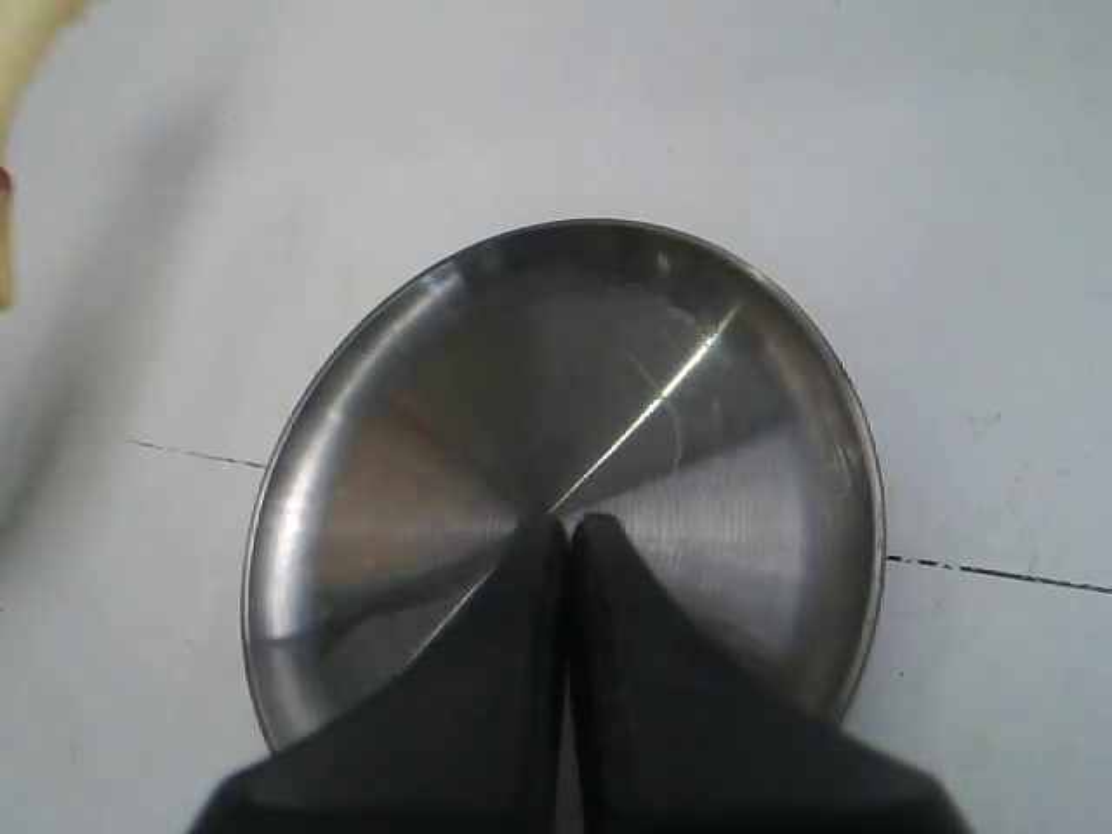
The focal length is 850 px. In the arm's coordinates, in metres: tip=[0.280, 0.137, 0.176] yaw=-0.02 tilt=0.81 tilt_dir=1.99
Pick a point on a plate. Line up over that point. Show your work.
Plate: at (350, 469)
Going straight down, the gripper lands at: (782, 674)
Gap right in the image ≈ -0.180 m
Gap up in the image ≈ 0.085 m
Image right, in the arm's axes = (cos(yaw), sin(yaw)) = (cos(-0.02), sin(-0.02)) = (1.000, -0.020)
Image up, in the arm's axes = (-sin(yaw), cos(yaw)) = (0.020, 1.000)
Move = gap right × image right + gap up × image up = -0.180 × (1.000, -0.020) + 0.085 × (0.020, 1.000) = (-0.178, 0.089) m
Goal = tip + move = (0.280, 0.137) + (-0.178, 0.089) = (0.102, 0.226) m
Distance to move = √((-0.178)² + 0.089²) = 0.199 m
Lined up already (within 0.02 m)? 0.199 ≥ 0.02, so no
